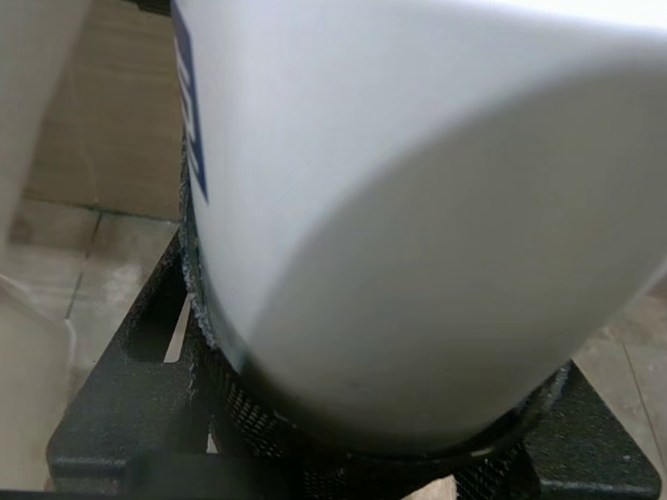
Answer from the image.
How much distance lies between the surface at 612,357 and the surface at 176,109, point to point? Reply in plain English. About 56.9 centimeters apart.
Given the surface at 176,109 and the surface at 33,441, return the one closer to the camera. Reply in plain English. The surface at 33,441 is nearer.
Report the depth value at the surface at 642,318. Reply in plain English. That's 69.3 centimeters.
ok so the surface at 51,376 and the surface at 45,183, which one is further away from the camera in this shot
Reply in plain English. The surface at 45,183 is further away.
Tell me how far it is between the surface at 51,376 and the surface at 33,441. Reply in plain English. I get 5.8 centimeters.
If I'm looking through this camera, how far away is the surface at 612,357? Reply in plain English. About 64.5 centimeters.
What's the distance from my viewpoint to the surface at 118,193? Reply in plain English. 58.2 centimeters or so.
